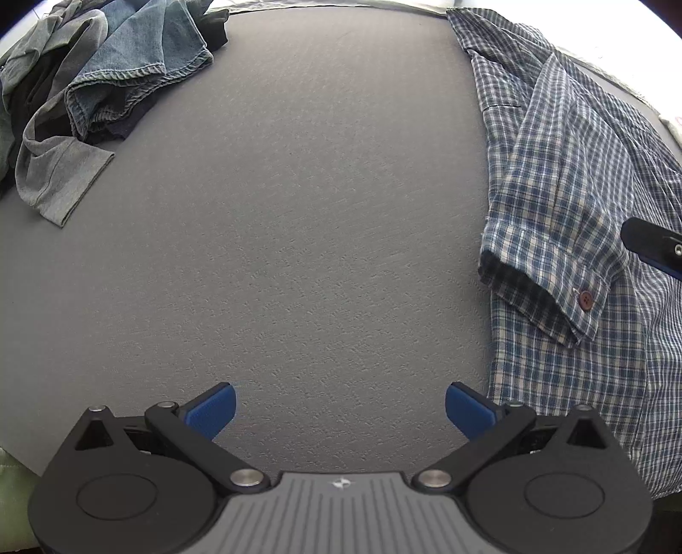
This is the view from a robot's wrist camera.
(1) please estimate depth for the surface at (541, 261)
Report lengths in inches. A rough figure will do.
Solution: 6 in
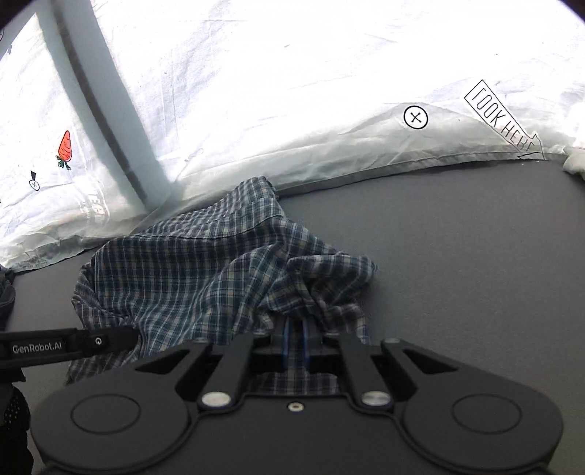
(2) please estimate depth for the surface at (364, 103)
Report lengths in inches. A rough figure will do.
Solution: 10 in
